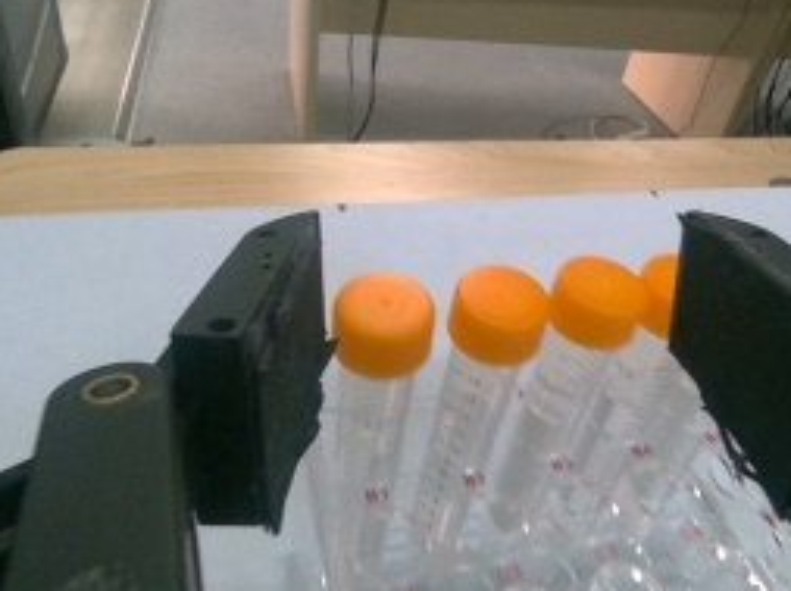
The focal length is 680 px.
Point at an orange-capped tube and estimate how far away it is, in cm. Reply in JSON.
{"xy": [501, 304], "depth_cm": 14.2}
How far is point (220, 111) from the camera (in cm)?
183.7
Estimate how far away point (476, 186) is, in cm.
44.5
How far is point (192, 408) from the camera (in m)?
0.075
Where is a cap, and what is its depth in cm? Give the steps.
Location: (598, 298)
Edge pixels: (556, 289), (639, 317)
Span in the image = √((639 - 556)² + (317 - 289)²) = 88 px
Physical span ≈ 1.9 cm
Distance from the camera = focal length · physical span / span in the image = 680 · 1.9 / 88 = 14.7 cm
